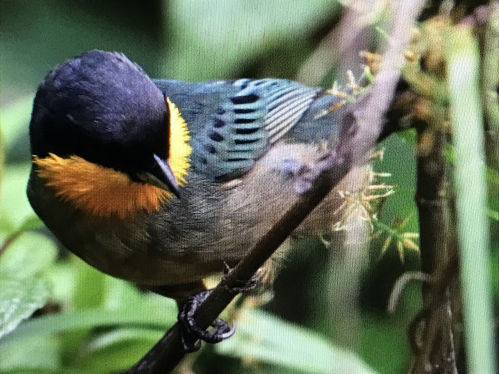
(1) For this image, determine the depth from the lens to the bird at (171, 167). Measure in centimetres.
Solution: 15.9
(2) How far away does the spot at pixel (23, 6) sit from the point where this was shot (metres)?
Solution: 0.186
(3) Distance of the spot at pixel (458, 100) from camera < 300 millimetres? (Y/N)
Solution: Y
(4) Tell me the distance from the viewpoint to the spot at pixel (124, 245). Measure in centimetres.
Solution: 16.6
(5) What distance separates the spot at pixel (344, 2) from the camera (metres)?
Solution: 0.160
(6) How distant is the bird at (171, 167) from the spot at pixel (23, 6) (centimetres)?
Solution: 6.5
